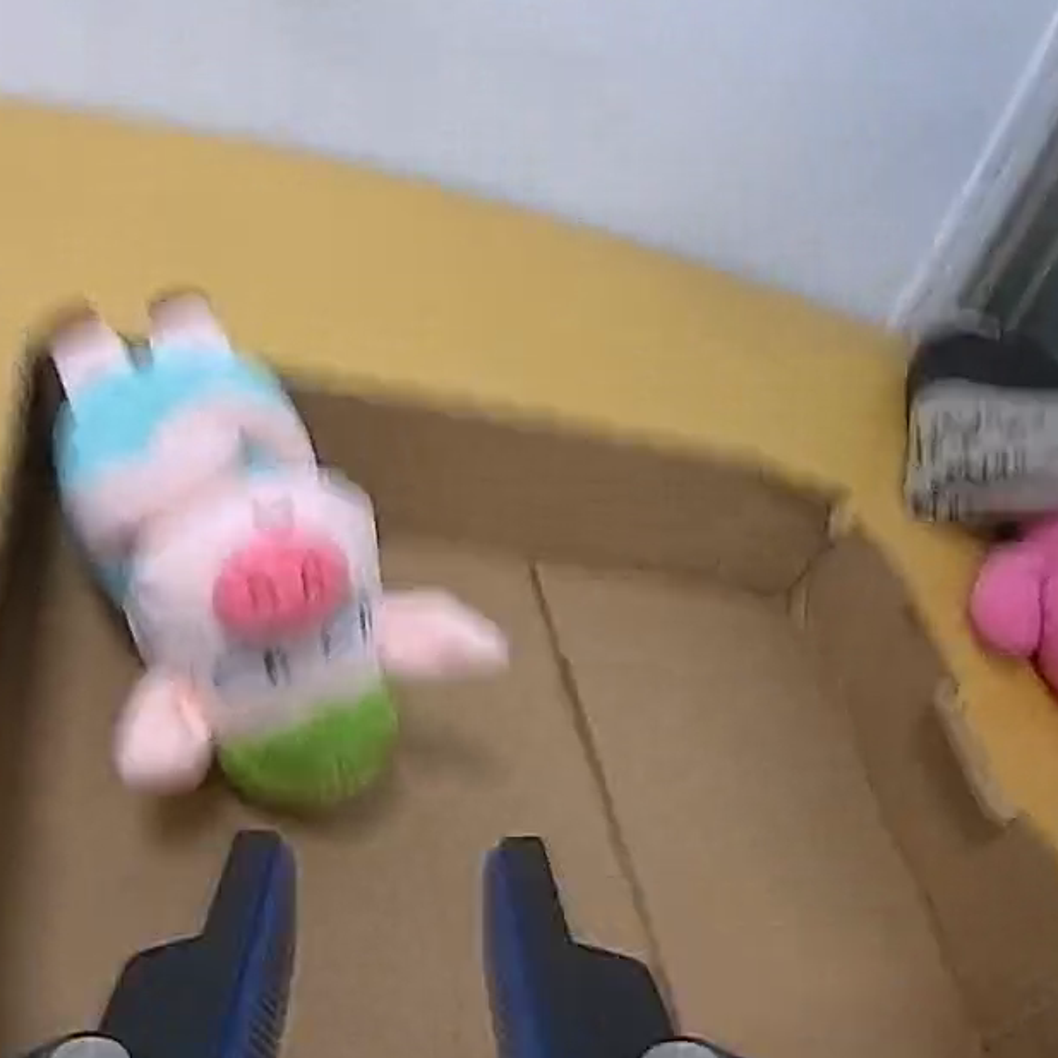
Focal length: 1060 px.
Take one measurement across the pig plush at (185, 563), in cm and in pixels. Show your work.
Real span ≈ 17.8 cm
Endpoints: (58, 419), (375, 777)
Apparent span = √((375 - 58)² + (777 - 419)²) = 478 px
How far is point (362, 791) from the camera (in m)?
0.400
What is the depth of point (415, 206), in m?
0.875
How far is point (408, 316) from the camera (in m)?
0.714
